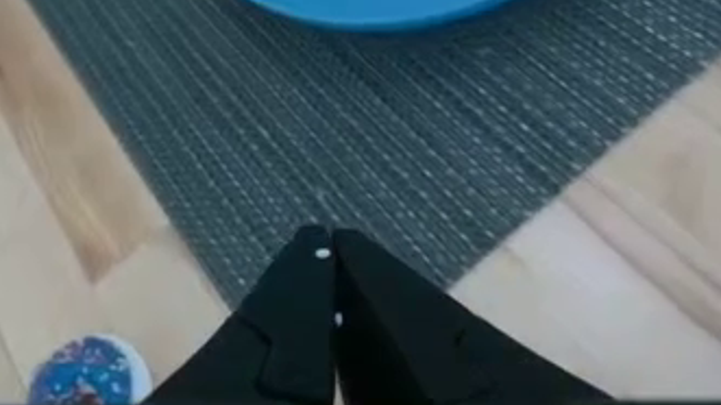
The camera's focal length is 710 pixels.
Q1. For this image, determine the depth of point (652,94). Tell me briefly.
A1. Point (652,94) lies at roughly 26.1 cm from the camera.

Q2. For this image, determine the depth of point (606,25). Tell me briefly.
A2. Point (606,25) lies at roughly 27.4 cm from the camera.

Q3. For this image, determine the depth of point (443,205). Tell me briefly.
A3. Point (443,205) lies at roughly 26.4 cm from the camera.

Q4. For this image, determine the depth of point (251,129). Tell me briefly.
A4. Point (251,129) lies at roughly 29.3 cm from the camera.

